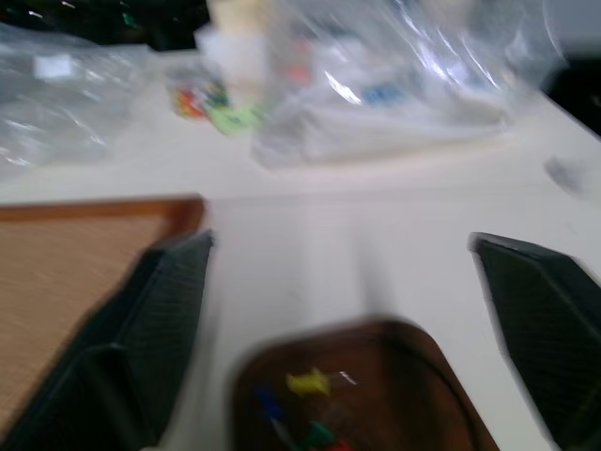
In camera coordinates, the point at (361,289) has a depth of 201 mm.
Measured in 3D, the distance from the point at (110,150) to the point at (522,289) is 356 mm.
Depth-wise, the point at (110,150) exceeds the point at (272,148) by 50 mm.
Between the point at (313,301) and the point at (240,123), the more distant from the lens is the point at (240,123).
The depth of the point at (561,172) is 272 mm.
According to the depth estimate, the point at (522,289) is 77 mm from the camera.
